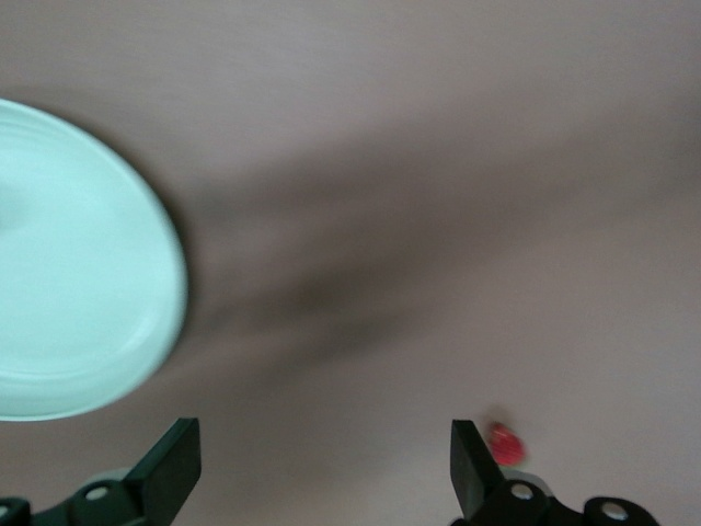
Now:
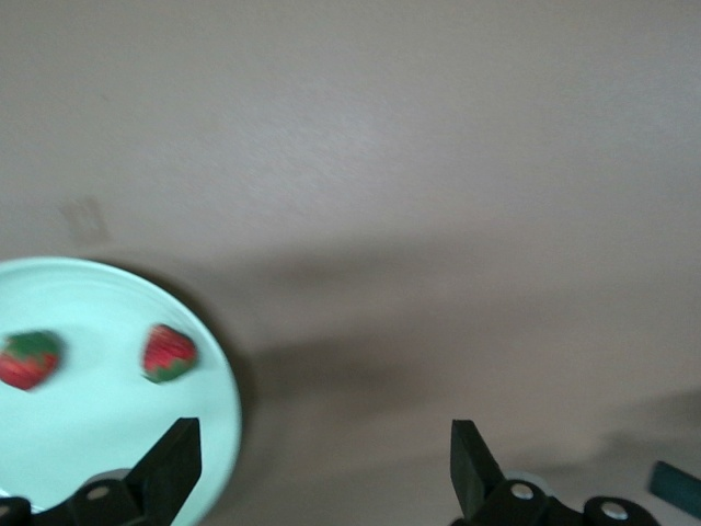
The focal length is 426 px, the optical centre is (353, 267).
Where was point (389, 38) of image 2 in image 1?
out of view
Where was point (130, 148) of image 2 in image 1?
out of view
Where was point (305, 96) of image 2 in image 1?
out of view
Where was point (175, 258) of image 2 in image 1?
[77, 92]
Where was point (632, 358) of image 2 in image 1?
[592, 161]
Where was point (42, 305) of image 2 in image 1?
out of view
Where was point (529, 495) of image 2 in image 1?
on the gripper
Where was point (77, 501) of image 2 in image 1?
on the gripper
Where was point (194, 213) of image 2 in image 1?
[84, 34]
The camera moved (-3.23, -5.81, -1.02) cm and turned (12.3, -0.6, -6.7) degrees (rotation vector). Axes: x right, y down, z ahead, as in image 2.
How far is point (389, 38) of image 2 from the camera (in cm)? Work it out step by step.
Match in image 1: out of view, so can't triangulate
Estimated depth ≈ 26.6 cm
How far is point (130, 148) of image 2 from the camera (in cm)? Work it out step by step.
Match in image 1: out of view, so can't triangulate
Estimated depth ≈ 26.0 cm
